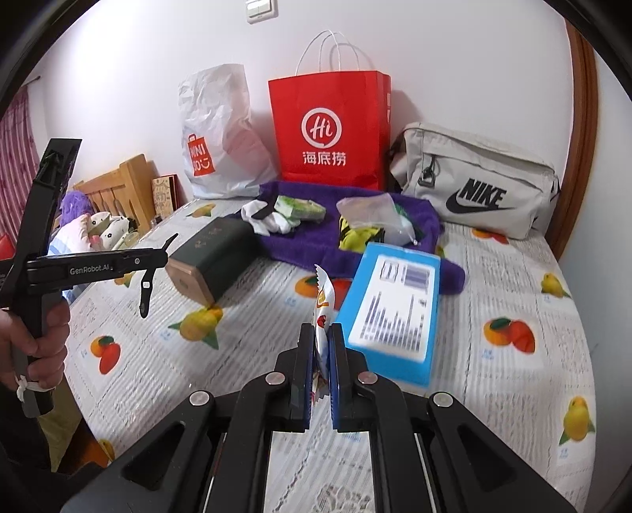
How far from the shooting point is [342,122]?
1.313 feet

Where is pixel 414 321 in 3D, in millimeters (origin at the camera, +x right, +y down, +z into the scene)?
(80, 46, 195)

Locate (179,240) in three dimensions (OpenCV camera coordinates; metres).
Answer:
(-0.288, -0.056, 0.435)

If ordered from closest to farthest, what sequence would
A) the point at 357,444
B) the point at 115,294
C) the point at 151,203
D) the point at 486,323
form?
the point at 357,444 → the point at 486,323 → the point at 115,294 → the point at 151,203

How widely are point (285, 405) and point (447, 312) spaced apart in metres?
0.26

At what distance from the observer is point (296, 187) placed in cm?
50.3

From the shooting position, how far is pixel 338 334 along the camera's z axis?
0.10 meters

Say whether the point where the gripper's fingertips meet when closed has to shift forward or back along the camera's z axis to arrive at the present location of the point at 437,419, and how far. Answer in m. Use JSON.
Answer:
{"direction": "back", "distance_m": 0.078}

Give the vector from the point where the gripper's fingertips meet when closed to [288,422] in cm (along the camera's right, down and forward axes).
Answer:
(-1.1, 0.8, -6.9)

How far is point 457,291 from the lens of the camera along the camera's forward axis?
0.29m

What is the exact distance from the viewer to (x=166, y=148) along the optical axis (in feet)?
2.39

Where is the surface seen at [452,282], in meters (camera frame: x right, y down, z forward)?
(0.171, 0.019, 0.285)

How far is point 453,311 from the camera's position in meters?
0.27

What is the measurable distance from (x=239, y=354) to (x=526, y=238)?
569 millimetres

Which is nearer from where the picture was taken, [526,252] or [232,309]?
[232,309]

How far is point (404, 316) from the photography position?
20.0cm

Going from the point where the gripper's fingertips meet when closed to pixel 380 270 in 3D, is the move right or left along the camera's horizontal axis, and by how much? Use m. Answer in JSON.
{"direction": "right", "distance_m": 0.059}

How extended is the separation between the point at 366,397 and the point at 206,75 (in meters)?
0.57

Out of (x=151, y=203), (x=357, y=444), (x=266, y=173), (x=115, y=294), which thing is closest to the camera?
(x=357, y=444)

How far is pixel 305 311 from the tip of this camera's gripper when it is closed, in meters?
0.16

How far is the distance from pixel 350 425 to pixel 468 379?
0.686ft

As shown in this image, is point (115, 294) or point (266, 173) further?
point (266, 173)

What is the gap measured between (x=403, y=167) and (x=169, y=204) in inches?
34.22

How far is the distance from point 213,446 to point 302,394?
3.3 centimetres

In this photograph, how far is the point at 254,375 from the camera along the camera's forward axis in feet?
0.73

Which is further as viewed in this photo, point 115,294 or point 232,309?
point 115,294

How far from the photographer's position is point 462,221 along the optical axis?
0.41 m
